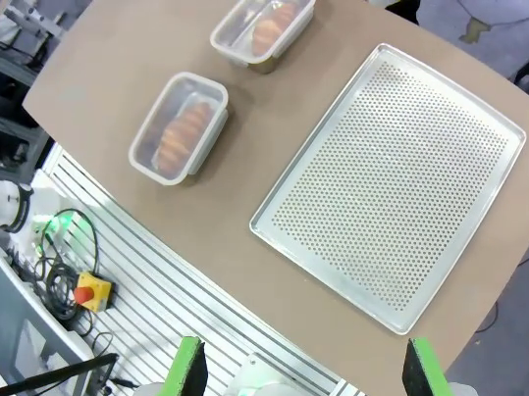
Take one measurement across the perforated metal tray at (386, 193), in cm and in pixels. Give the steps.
Real size ≈ 30.9 cm
Opposite edges: (314, 130), (469, 238)
Apparent size = √((469 − 314)² + (238 − 130)²) = 189 px
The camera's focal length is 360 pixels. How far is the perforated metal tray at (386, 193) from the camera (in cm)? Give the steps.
Distance = focal length × real size / apparent size = 360 × 30.9 / 189 = 58.9 cm
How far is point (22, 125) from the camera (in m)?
1.308
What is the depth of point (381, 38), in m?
0.569
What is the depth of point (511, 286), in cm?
132.2
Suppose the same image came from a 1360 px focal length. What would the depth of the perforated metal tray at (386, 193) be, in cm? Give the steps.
Distance = focal length × real size / apparent size = 1360 × 30.9 / 189 = 222.3 cm
